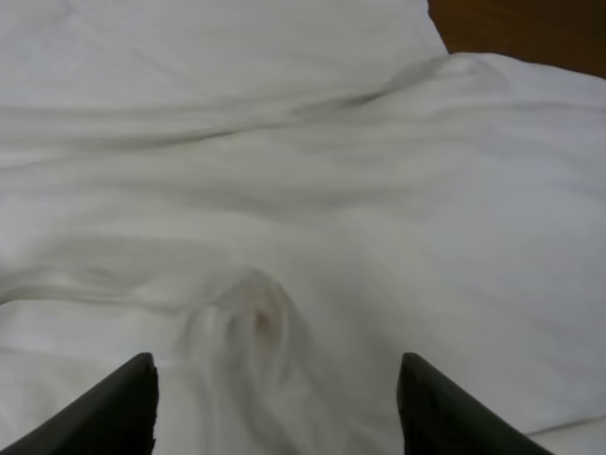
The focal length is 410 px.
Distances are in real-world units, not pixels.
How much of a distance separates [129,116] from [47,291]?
0.262 feet

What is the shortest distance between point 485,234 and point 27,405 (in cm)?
24.0

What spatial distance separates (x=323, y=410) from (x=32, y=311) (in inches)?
5.01

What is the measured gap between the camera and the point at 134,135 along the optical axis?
0.573 ft

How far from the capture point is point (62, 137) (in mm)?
162

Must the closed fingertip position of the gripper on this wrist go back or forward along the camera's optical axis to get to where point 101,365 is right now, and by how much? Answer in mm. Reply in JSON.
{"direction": "forward", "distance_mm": 57}

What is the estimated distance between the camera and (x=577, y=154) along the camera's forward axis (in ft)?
0.99

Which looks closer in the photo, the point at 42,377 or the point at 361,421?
the point at 42,377

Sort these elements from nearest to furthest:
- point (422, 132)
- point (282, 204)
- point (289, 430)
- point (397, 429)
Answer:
1. point (397, 429)
2. point (289, 430)
3. point (282, 204)
4. point (422, 132)

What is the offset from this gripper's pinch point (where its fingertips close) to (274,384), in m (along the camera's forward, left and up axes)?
(0.083, 0.006, -0.034)

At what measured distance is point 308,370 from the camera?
0.609ft

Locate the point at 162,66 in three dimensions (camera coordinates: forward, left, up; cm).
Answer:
(18.6, 6.5, 7.5)

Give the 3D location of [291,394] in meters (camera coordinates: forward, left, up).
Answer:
(0.180, 0.005, -0.074)

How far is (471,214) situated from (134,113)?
0.628ft

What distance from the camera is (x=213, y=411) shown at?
16.5cm

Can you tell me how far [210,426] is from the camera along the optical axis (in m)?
0.16

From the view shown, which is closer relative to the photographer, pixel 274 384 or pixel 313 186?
pixel 274 384

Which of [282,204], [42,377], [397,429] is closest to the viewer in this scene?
[397,429]

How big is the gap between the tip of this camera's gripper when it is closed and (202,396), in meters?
0.09

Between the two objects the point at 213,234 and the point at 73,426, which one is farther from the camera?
the point at 213,234

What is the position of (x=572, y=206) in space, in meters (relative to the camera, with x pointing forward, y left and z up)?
(0.286, -0.182, 0.014)

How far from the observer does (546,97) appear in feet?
0.98

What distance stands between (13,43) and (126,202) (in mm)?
80

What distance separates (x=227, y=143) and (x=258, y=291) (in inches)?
2.77

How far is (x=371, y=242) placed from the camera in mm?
214

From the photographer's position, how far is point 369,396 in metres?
0.20

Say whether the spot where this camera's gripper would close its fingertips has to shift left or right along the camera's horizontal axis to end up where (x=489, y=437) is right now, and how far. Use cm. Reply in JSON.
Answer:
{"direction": "right", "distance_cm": 3.3}
